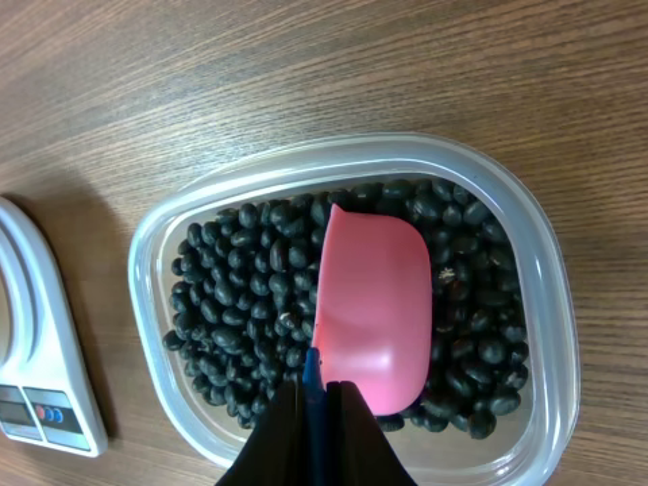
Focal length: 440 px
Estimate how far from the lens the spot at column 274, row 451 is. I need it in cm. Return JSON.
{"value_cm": 6.3}
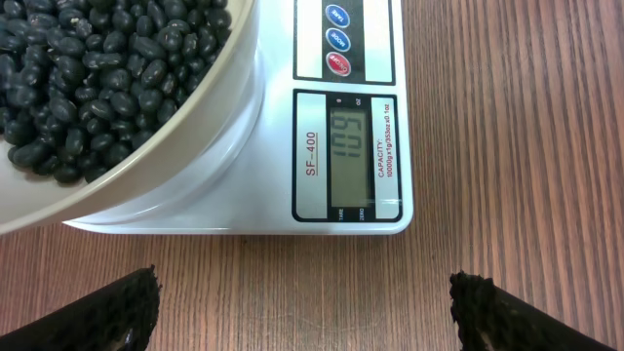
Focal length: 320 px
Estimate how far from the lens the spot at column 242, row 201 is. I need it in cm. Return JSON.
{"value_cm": 15.2}
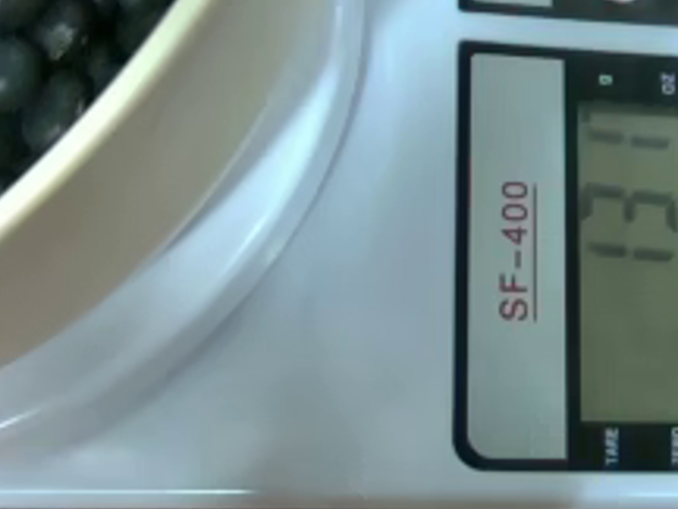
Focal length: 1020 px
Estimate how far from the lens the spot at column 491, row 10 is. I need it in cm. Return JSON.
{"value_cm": 16.6}
